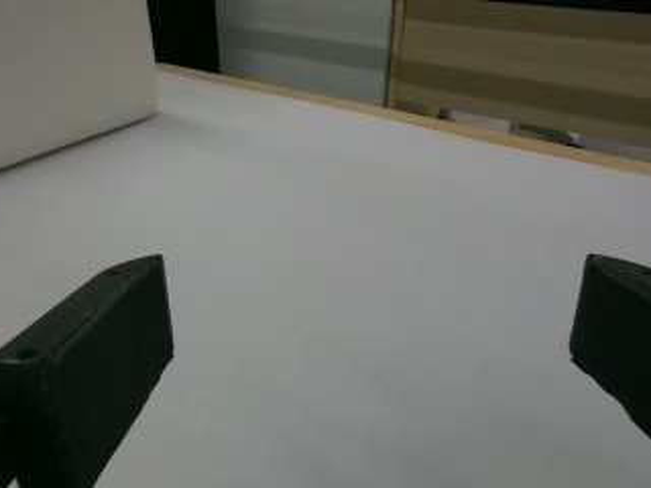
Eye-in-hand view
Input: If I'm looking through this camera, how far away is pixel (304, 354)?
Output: 0.196 metres.
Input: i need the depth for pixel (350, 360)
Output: The camera is 0.194 metres from pixel (350, 360).
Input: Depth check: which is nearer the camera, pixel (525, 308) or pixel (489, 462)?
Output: pixel (489, 462)
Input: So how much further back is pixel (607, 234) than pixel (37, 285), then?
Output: By about 0.051 metres.
